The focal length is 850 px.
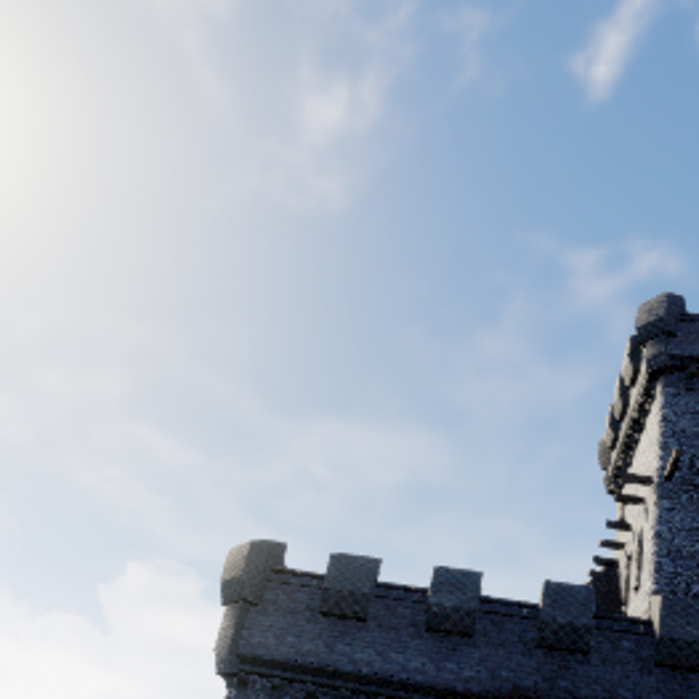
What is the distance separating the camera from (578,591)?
2252cm

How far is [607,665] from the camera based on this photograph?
21671 mm

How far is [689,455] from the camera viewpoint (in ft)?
105

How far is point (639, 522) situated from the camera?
3360 centimetres

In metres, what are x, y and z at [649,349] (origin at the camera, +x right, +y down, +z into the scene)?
(11.69, 0.43, 34.90)

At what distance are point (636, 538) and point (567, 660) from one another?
12.0m

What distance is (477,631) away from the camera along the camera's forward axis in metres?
22.6

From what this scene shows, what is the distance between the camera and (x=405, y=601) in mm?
23348

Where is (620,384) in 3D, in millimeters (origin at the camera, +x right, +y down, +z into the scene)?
(12045, 1995, 39421)

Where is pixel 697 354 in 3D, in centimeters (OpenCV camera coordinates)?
(1320, 63, 3406)

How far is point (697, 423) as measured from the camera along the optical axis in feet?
108

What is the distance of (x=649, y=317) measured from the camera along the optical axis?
116 feet

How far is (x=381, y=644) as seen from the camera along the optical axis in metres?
22.6
